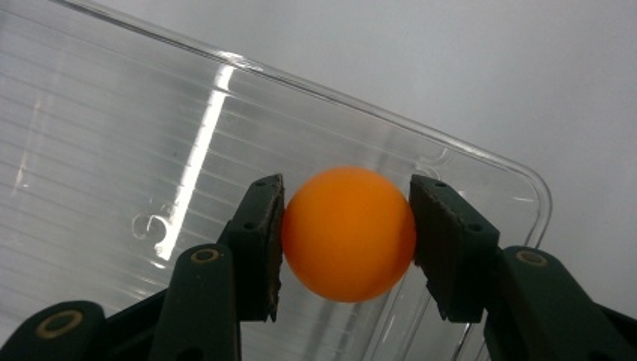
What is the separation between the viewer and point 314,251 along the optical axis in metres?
0.076

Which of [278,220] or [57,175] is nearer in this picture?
[278,220]

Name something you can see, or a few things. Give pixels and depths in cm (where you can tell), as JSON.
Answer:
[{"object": "orange ball", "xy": [349, 232], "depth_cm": 7.5}, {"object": "clear plastic tray", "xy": [113, 151]}]

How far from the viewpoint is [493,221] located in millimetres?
164

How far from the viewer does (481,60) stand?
0.514 ft

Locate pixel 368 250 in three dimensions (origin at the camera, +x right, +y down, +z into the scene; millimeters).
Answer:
(11, 16, 75)

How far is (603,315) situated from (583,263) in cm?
14.5

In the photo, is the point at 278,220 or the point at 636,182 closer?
the point at 278,220

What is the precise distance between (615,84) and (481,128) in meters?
0.066

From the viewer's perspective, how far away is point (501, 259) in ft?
0.222

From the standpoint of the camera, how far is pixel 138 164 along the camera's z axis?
166 millimetres

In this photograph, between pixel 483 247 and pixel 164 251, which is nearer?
pixel 483 247

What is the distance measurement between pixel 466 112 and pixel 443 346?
123 millimetres

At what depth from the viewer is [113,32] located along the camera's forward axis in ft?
0.528

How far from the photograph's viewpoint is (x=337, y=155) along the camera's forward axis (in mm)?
162

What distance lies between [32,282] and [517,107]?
0.879 feet

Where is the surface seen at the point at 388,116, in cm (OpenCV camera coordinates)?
(3.4, -3.2, 16.1)

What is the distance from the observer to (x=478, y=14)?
0.155 meters
